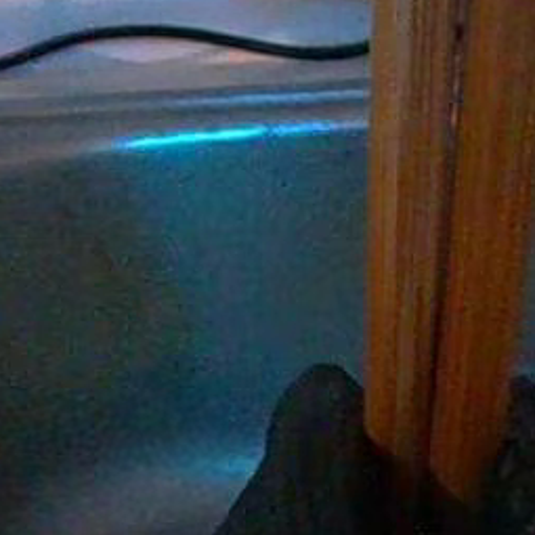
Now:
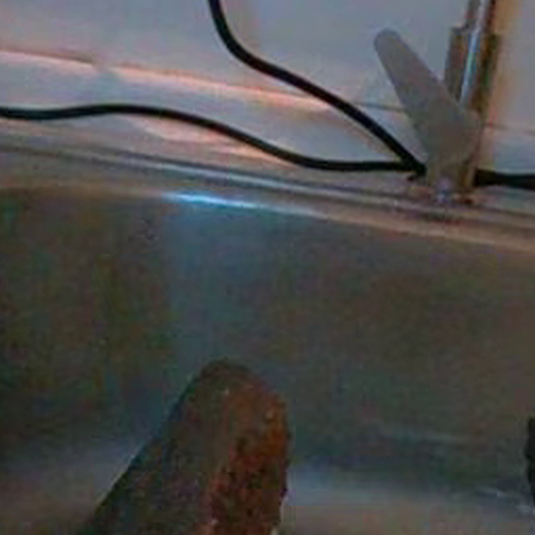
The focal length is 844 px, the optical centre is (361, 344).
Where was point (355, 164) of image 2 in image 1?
[374, 43]
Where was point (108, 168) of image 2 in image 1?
[63, 124]
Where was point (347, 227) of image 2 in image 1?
[371, 134]
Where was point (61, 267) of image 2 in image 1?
[34, 260]
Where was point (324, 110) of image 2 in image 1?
out of view
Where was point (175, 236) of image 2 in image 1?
[161, 190]
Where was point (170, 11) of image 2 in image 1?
out of view
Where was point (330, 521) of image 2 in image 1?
hidden
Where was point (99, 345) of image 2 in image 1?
[106, 339]
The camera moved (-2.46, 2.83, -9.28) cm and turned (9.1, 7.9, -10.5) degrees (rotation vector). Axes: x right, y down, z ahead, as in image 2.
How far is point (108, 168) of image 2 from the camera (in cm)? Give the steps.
Match in image 1: (63, 124)
Lens distortion: small
With the camera's turn undone = (63, 124) rotated by (-9.1, -7.9, 10.5) degrees = (-27, 192)
Disparity in x = -27 - 108 = -135 px
Pixels from centre = -27 - 361 = -388 px
Depth = (focal length · move right - pixels from centre · move ahead) / disparity = (844 · (-2.46) - (-388) · (-9.28)) / (-135) = (-2076.24 - 3600.64) / (-135) = -5676.88 / (-135) = 42.1 cm
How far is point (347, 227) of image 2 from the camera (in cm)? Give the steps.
Match in image 1: (371, 134)
Lens distortion: small
With the camera's turn undone = (371, 134) rotated by (-9.1, -7.9, 10.5) degrees = (281, 265)
Disparity in x = 281 - 347 = -66 px
Pixels from centre = 281 - 361 = -80 px
Depth = (focal length · move right - pixels from centre · move ahead) / disparity = (844 · (-2.46) - (-80) · (-9.28)) / (-66) = (-2076.24 - 742.4) / (-66) = -2818.64 / (-66) = 42.7 cm
